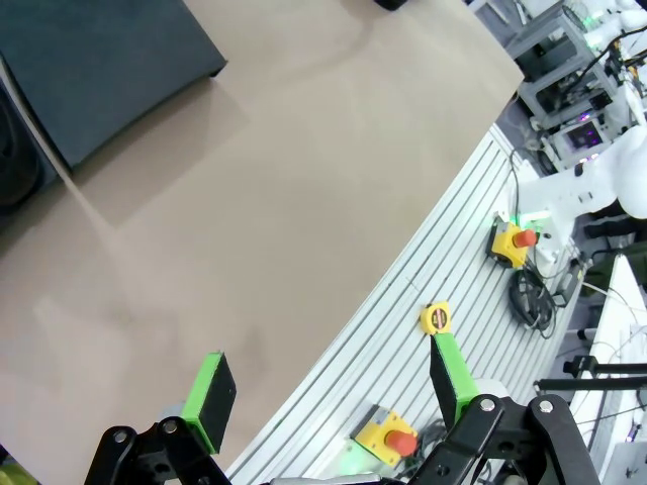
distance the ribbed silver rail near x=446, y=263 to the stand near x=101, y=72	665 millimeters
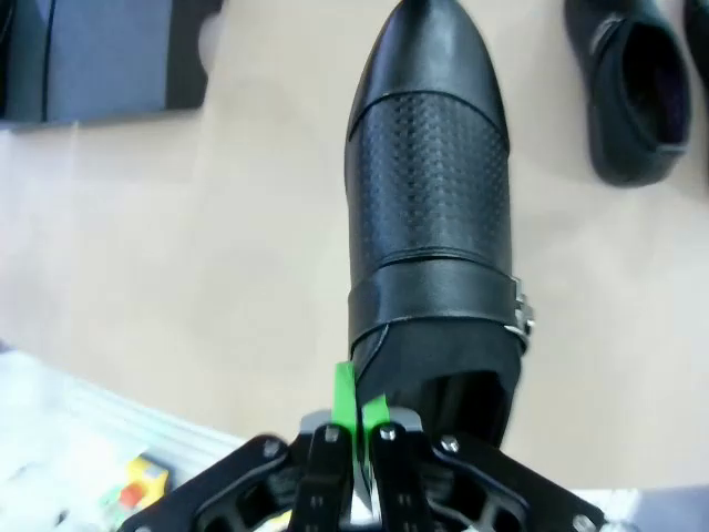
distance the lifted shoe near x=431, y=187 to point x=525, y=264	231 millimeters
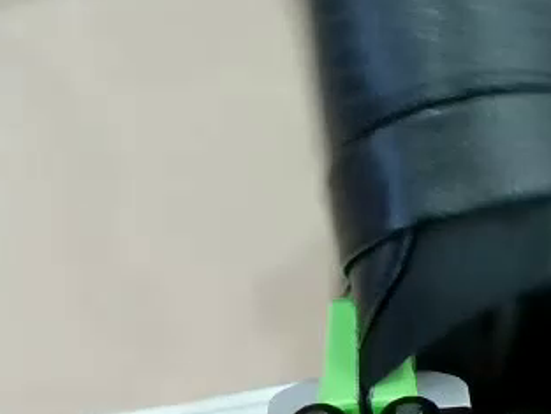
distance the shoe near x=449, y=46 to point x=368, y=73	17 millimeters
